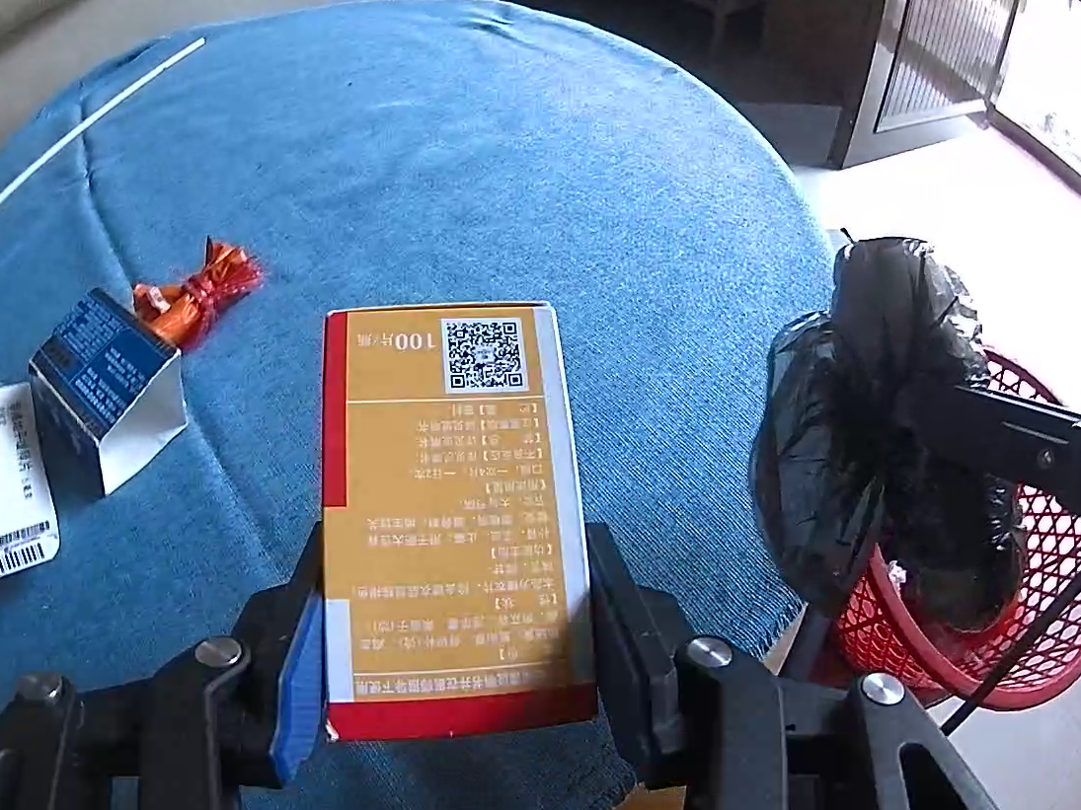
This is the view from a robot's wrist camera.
[request] How far away does the blue cloth sit from the point where this was shot?
[reply] 0.384m
[request] Tell me the distance between the camera and the orange box.
[reply] 0.094m
[request] Edge to edge, how wide is the orange box?
[reply] 0.045m
